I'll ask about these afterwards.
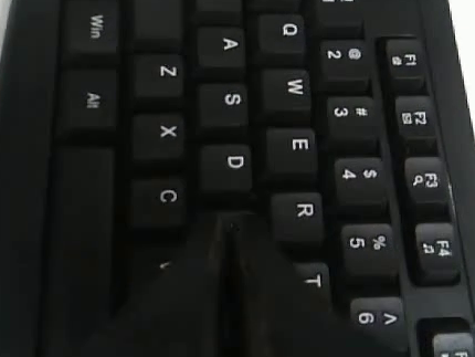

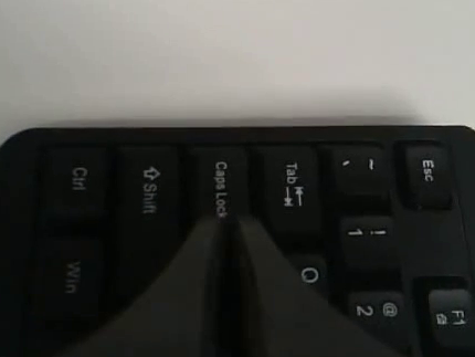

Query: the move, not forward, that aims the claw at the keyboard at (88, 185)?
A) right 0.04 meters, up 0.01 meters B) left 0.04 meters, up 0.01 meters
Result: B
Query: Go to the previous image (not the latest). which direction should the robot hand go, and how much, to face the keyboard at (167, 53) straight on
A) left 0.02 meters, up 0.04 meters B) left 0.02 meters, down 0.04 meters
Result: A
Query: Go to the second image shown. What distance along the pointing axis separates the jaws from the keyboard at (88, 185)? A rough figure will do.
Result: 0.03 meters
